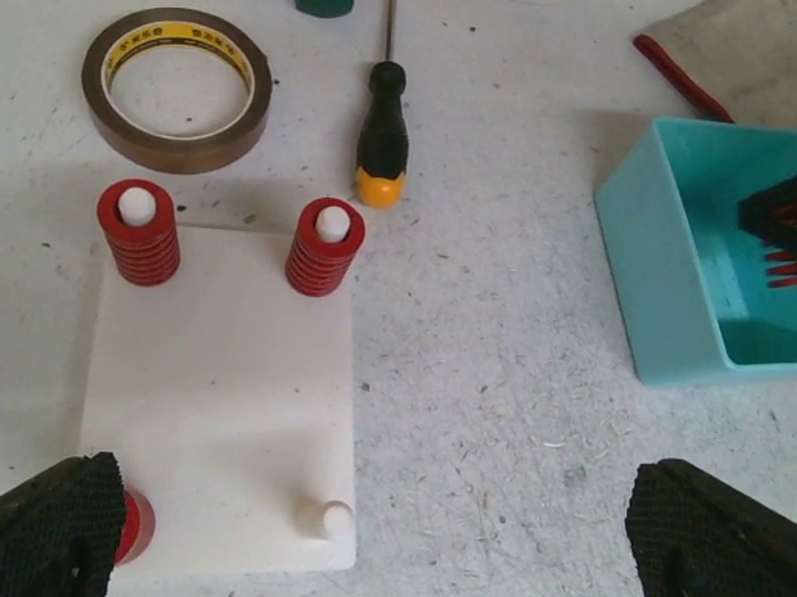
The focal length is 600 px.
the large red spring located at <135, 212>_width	3 cm.
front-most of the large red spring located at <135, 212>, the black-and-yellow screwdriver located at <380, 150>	The large red spring.
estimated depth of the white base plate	27 cm.
